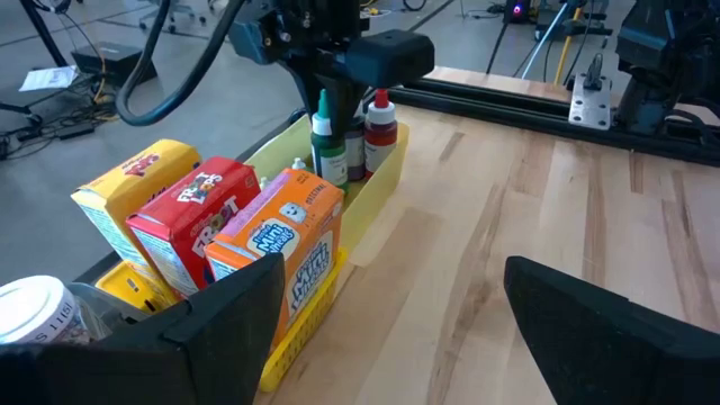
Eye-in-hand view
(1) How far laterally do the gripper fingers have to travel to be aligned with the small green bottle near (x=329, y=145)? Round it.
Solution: It comes to 2 inches left.
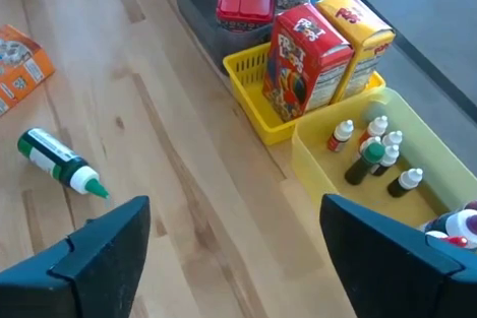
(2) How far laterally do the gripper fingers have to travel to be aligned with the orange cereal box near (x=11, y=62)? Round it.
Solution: It comes to 10 inches left.
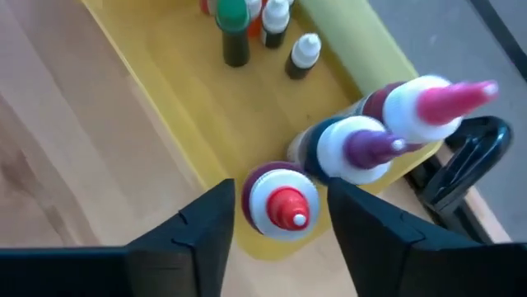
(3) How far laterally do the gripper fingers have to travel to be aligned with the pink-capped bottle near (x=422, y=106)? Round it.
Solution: It comes to 2 inches right.
